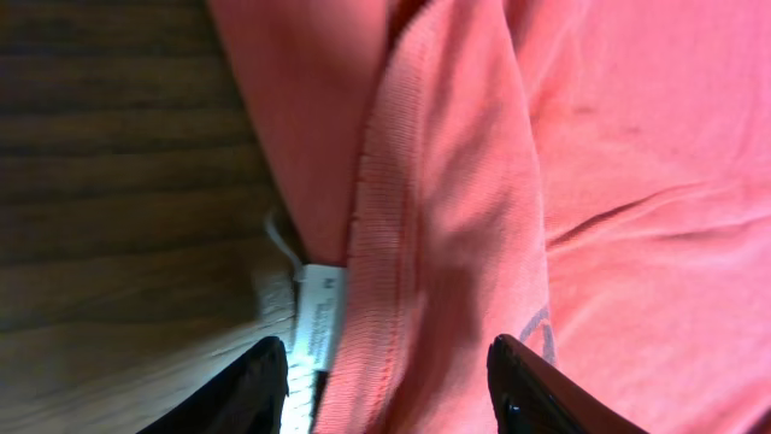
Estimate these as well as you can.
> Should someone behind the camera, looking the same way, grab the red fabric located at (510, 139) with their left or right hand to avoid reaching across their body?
right
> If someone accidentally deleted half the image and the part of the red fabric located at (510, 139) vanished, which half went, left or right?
right
